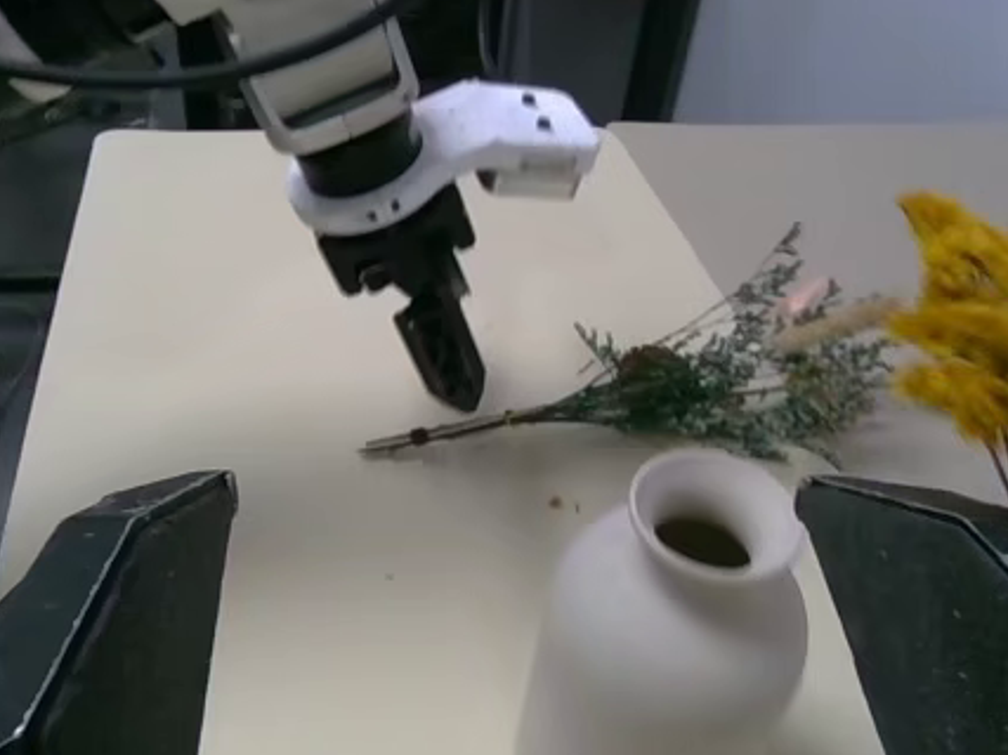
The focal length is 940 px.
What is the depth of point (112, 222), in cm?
60.3
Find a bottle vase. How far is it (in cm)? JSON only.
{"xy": [662, 659], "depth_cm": 25.7}
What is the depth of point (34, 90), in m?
0.301
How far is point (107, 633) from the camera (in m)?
0.067
